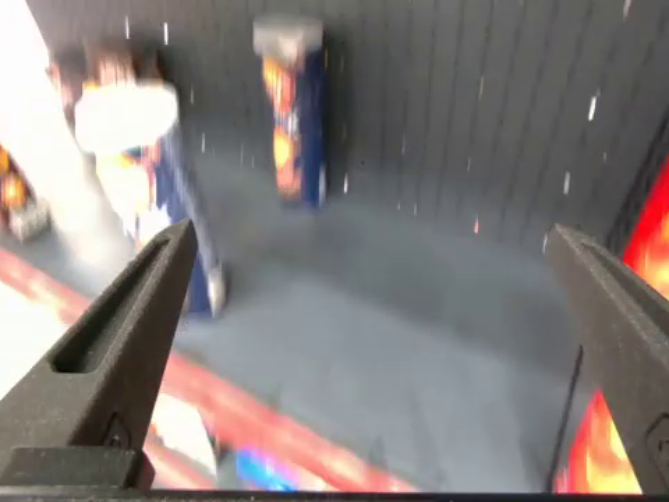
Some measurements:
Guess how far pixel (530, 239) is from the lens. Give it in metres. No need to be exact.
about 0.49 metres
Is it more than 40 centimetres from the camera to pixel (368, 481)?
no
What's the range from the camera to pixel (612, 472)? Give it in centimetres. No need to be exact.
about 27 centimetres
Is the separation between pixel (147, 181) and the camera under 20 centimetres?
no
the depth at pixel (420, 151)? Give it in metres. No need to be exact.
about 0.50 metres
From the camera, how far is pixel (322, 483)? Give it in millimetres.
about 360 millimetres
